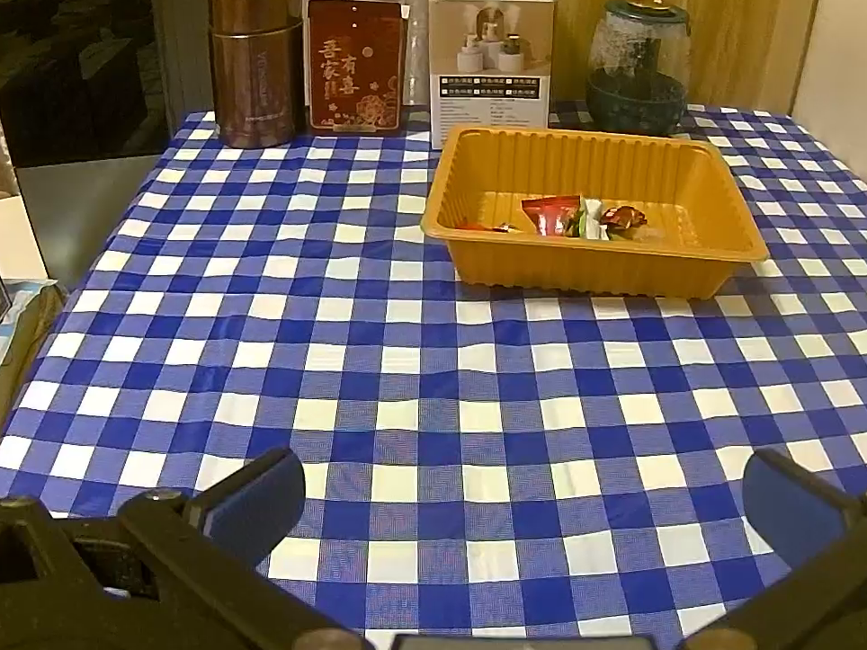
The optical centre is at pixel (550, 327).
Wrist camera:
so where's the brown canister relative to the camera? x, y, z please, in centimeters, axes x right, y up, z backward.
(-29.5, 31.0, -65.1)

